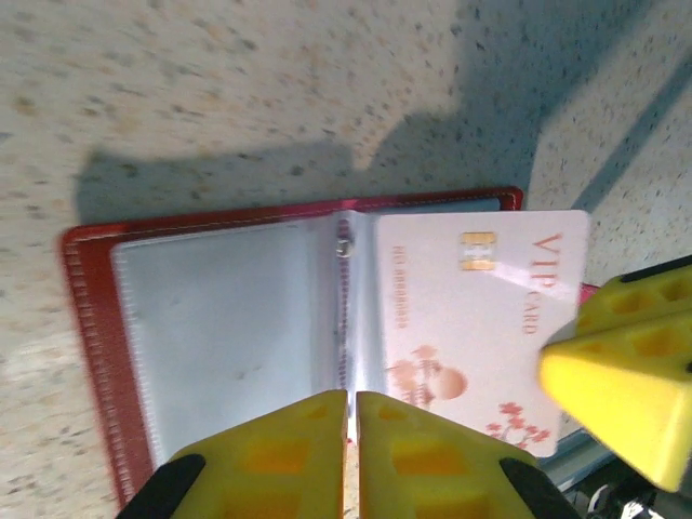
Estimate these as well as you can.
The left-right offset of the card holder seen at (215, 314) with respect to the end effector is 40 millimeters left.
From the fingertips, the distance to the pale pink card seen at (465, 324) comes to 49 millimeters.
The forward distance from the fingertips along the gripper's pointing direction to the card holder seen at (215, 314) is 34 millimeters.
